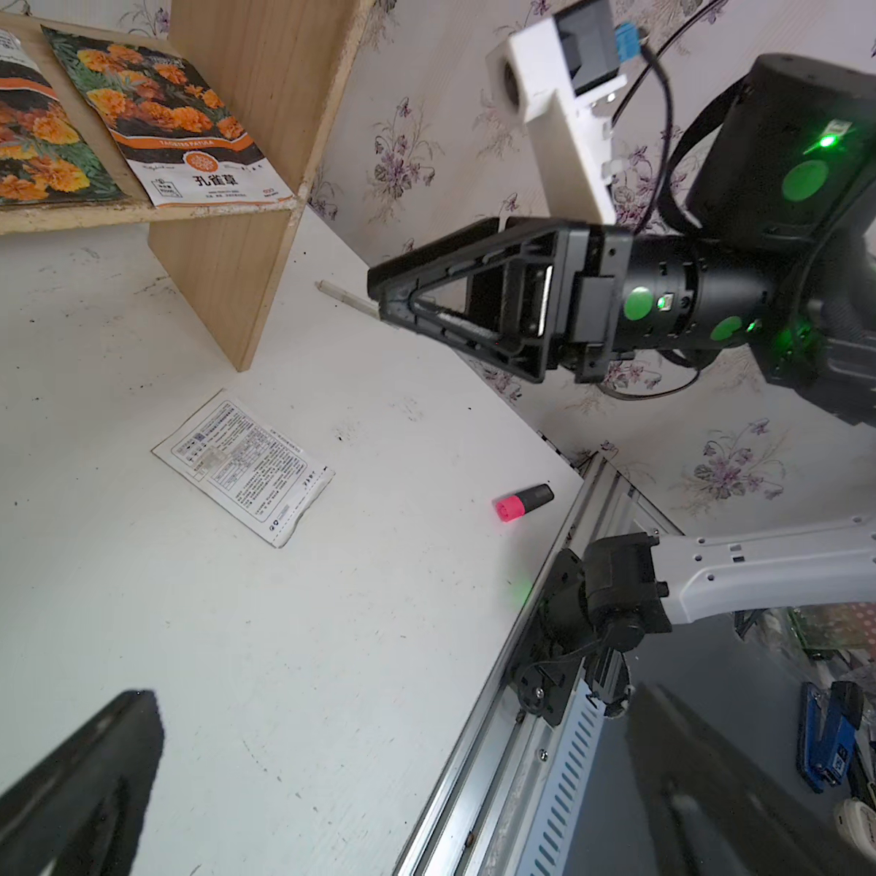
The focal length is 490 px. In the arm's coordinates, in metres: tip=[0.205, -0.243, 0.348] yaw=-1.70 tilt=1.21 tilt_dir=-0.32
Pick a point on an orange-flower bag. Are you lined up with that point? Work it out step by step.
Orange-flower bag: pixel (184, 114)
Spot straight below the gripper: (166, 822)
Error right in the picture ≈ -0.129 m, after correcting for the viewing angle (in raw pixels, the point is right of the landing spot)
Error up in the picture ≈ 0.402 m
Picture right, in the arm's axes = (cos(yaw), sin(yaw)) = (cos(-1.70), sin(-1.70)) = (-0.129, -0.992)
Picture up, in the arm's axes = (-sin(yaw), cos(yaw)) = (0.992, -0.129)
Move = error right × picture right + error up × picture up = -0.129 × (-0.129, -0.992) + 0.402 × (0.992, -0.129) = (0.415, 0.076) m
Target = tip + move = (0.205, -0.243) + (0.415, 0.076) = (0.620, -0.167) m
Length of the move = √(0.415² + 0.076²) = 0.422 m
Lined up (within 0.02 m)? 0.422 ≥ 0.02, so no
